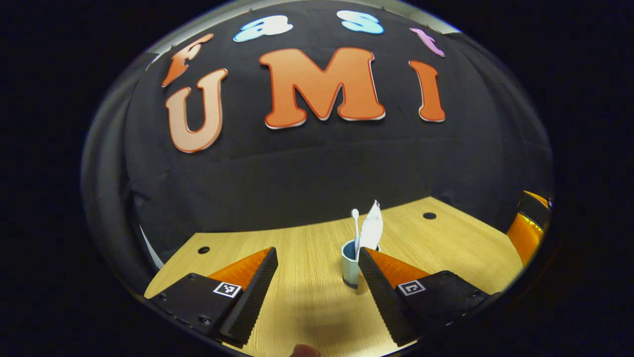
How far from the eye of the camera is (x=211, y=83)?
337 mm

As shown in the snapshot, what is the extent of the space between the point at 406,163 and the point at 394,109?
0.24m

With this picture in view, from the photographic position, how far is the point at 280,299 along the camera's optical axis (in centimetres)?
26.8

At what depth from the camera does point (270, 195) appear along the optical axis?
0.52 m

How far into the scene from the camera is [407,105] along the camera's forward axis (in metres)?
0.45

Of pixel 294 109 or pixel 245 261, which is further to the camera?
pixel 294 109

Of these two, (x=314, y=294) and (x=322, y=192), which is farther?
(x=322, y=192)

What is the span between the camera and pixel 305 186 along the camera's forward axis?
522 mm

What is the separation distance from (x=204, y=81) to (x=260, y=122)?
30.0 cm

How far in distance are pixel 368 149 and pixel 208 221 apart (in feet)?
2.34

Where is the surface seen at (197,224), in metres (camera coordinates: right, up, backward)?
(-0.539, -0.220, -0.545)

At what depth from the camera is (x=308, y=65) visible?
357 mm

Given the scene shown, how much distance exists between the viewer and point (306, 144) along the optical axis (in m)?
0.46

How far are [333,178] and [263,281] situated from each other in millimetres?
451

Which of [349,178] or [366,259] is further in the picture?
[349,178]

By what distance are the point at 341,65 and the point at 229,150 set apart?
469 mm

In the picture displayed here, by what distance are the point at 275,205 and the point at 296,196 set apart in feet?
0.29

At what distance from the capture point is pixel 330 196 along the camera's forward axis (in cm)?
54.8

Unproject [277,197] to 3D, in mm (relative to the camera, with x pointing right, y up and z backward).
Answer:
(-133, -62, -530)

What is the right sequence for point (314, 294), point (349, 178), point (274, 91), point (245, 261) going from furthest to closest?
1. point (349, 178)
2. point (274, 91)
3. point (314, 294)
4. point (245, 261)

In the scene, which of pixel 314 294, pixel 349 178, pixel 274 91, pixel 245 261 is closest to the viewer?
pixel 245 261

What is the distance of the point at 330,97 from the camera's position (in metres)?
0.40

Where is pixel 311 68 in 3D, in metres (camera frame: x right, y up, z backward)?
(-0.015, 0.389, -0.362)
